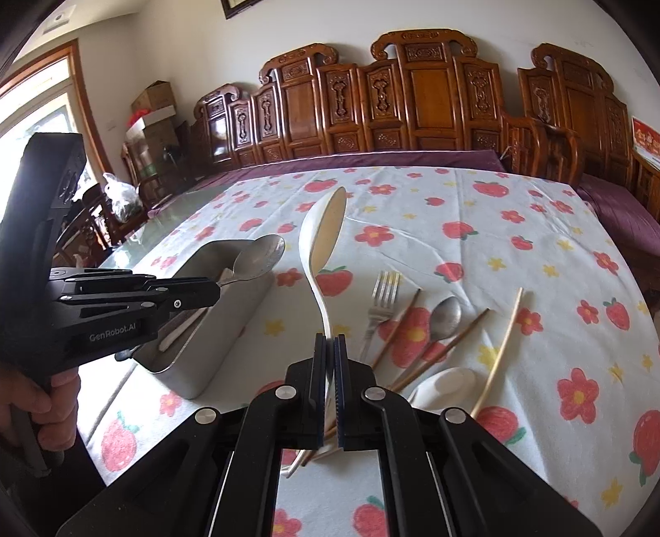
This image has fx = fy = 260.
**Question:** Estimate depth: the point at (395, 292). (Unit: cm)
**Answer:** About 27.3 cm.

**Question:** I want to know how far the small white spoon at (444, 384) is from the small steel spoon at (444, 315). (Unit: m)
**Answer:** About 0.076 m.

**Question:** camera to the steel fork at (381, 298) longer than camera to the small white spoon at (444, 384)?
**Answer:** Yes.

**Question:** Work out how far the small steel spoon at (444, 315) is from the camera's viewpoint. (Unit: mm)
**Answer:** About 225 mm.

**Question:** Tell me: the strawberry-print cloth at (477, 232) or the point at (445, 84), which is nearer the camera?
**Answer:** The strawberry-print cloth at (477, 232).

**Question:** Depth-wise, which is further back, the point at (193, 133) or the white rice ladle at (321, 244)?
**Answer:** The point at (193, 133).

